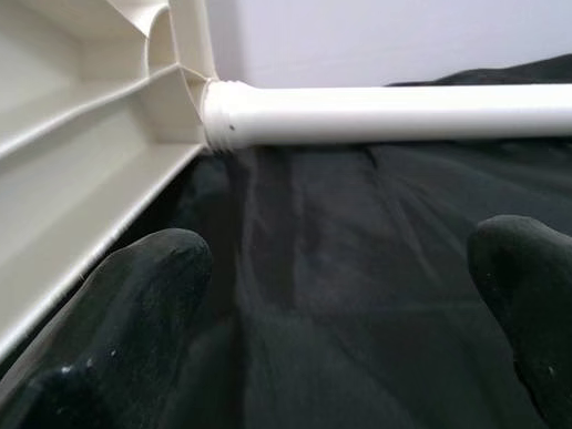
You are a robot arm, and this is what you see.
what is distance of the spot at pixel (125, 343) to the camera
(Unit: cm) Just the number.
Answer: 6.6
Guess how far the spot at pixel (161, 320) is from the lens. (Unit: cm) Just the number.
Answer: 7.8
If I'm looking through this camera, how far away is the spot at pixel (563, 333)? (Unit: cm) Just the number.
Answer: 6.9
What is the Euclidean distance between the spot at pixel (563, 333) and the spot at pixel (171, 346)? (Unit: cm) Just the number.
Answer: 6.5
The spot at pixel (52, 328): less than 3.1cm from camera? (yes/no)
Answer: no
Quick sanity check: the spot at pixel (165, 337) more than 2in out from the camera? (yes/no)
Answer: yes
